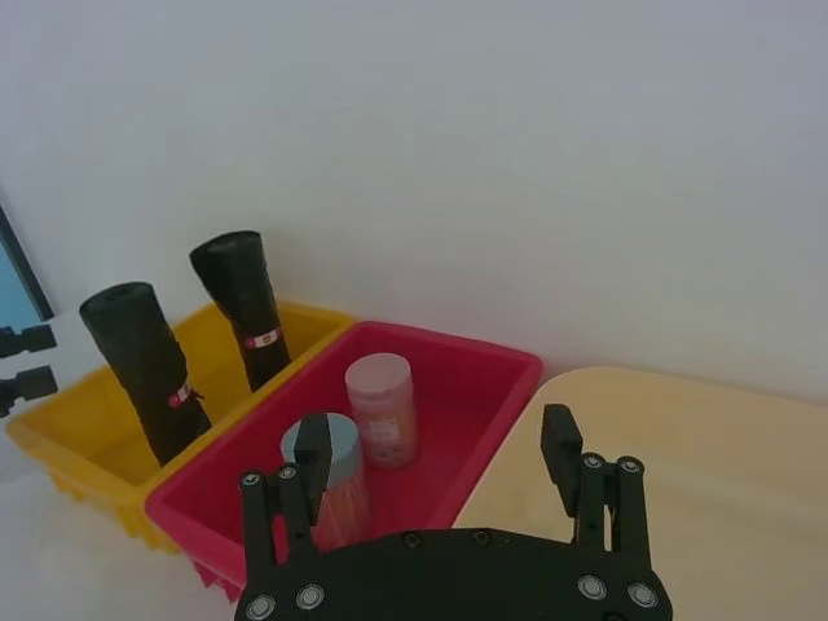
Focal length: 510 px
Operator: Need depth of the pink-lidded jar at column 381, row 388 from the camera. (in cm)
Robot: Roughly 36.3 cm from the viewpoint.
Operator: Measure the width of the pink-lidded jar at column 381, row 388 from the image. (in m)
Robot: 0.045 m wide.
